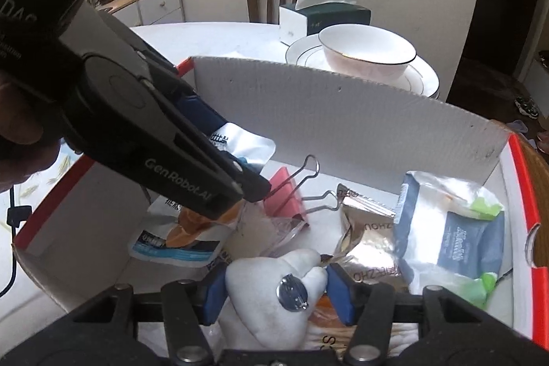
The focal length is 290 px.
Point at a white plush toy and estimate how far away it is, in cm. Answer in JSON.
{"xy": [256, 323], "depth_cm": 11.7}
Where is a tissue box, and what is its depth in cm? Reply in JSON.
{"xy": [297, 24], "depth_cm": 41.6}
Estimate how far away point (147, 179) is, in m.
0.096
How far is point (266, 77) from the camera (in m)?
0.221
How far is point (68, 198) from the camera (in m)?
0.147
